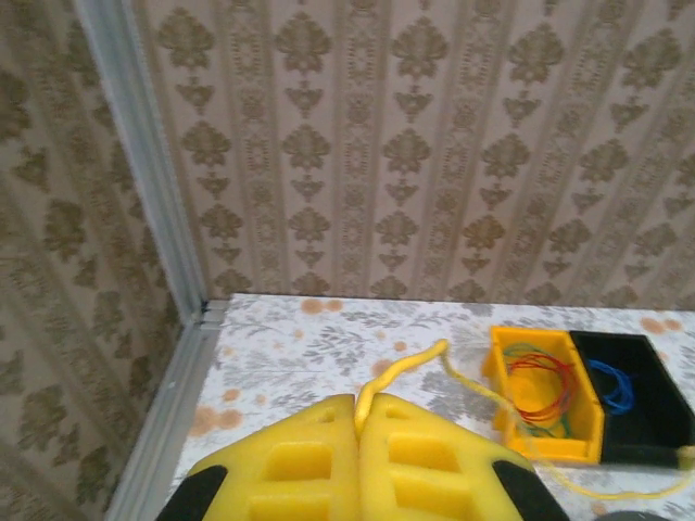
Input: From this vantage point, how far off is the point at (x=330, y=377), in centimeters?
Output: ~65.5 centimeters
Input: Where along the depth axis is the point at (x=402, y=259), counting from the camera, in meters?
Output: ~0.728 meters
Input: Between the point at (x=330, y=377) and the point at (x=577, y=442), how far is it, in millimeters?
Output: ~347 millimeters
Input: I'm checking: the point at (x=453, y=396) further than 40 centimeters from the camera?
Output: yes
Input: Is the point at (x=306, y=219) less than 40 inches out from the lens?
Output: yes
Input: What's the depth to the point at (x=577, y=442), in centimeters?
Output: ~53.9 centimeters
